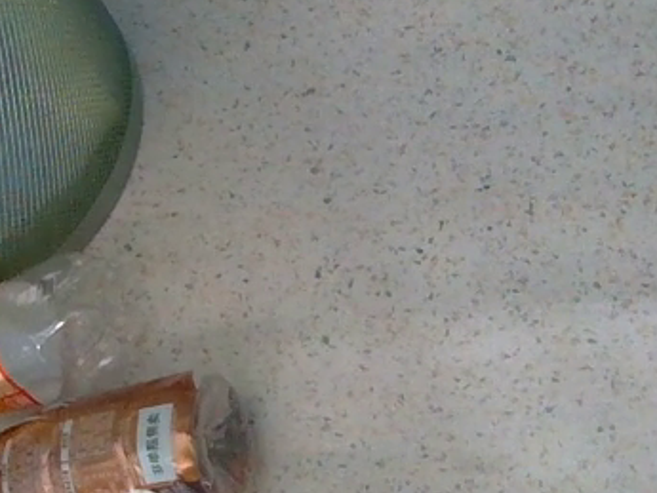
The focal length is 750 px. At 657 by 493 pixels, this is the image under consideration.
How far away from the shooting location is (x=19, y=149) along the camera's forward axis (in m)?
0.293

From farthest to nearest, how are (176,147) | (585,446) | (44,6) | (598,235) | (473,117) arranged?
(176,147) > (473,117) > (598,235) > (585,446) > (44,6)

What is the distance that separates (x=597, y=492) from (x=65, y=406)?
0.214 meters

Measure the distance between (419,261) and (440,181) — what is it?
40 millimetres

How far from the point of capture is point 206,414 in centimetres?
28.2

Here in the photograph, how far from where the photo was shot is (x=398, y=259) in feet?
1.125

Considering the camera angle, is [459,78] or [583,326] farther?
[459,78]

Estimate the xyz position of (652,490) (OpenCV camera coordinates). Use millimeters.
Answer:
(126, 95, 295)

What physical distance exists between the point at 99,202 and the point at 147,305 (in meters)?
0.055

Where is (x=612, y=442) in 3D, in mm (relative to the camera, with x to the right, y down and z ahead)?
(113, 78, 303)

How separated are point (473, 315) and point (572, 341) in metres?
0.042

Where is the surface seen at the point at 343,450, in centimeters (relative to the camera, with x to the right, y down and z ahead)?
(0.6, 8.6, 32.1)

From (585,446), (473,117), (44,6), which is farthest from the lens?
(473,117)

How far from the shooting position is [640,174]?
336mm

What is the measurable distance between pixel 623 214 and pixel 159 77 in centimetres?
24.5

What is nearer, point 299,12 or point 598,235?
point 598,235

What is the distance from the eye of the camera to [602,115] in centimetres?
34.8

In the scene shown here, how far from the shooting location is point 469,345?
32.5 centimetres

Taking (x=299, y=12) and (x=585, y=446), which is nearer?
(x=585, y=446)

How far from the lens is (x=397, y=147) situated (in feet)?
1.185

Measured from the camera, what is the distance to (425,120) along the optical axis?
0.363 metres

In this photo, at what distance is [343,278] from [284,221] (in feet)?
0.136

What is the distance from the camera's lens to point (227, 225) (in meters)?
0.364
